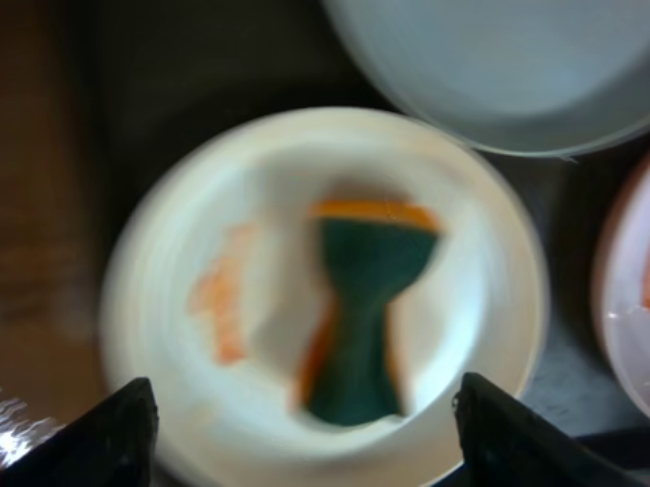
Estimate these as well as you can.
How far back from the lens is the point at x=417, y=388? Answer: around 8.9 in
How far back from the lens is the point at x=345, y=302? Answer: around 7.1 in
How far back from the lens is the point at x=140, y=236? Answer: around 7.1 in
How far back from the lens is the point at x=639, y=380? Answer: around 9.4 in
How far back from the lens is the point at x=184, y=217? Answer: around 7.4 in
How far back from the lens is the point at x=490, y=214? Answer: around 7.8 in
